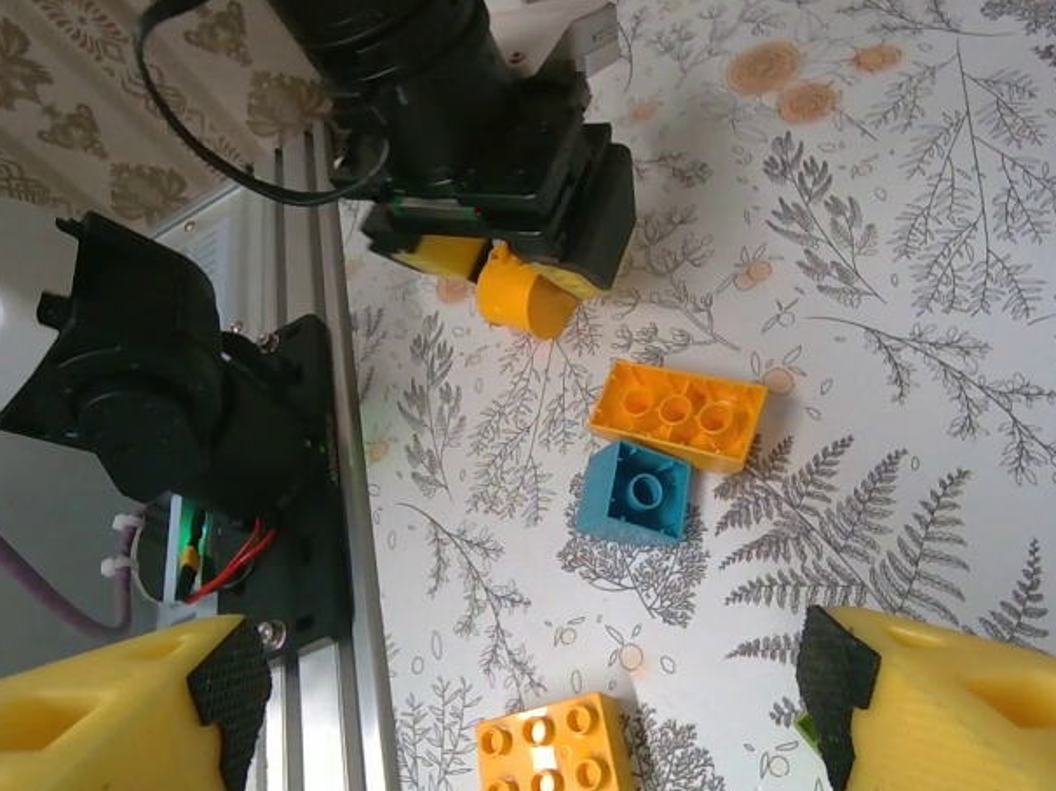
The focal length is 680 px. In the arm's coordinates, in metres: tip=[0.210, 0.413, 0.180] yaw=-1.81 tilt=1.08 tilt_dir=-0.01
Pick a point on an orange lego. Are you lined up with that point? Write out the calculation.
Orange lego: pixel (560, 751)
Where the gripper would land, going straight down: (733, 754)
Gap right in the image ≈ -0.052 m
Gap up in the image ≈ 0.003 m
Image right, in the arm's axes = (cos(yaw), sin(yaw)) = (cos(-1.81), sin(-1.81)) = (-0.237, -0.972)
Image up, in the arm's axes = (-sin(yaw), cos(yaw)) = (0.972, -0.237)
Move = gap right · image right + gap up · image up = -0.052 · (-0.237, -0.972) + 0.003 · (0.972, -0.237) = (0.015, 0.050) m
Target = tip + move = (0.210, 0.413) + (0.015, 0.050) = (0.225, 0.463) m
Distance to move = √(0.015² + 0.050²) = 0.052 m
Lined up (within 0.02 m)? 0.052 ≥ 0.02, so no
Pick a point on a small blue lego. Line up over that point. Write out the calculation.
Small blue lego: pixel (636, 488)
Where the gripper would land, going straight down: (733, 754)
Gap right in the image ≈ -0.018 m
Gap up in the image ≈ 0.089 m
Image right, in the arm's axes = (cos(yaw), sin(yaw)) = (cos(-1.81), sin(-1.81)) = (-0.237, -0.972)
Image up, in the arm's axes = (-sin(yaw), cos(yaw)) = (0.972, -0.237)
Move = gap right · image right + gap up · image up = -0.018 · (-0.237, -0.972) + 0.089 · (0.972, -0.237) = (0.091, -0.004) m
Target = tip + move = (0.210, 0.413) + (0.091, -0.004) = (0.301, 0.409) m
Distance to move = √(0.091² + (-0.004)²) = 0.091 m
Lined up already (within 0.02 m)? 0.091 ≥ 0.02, so no
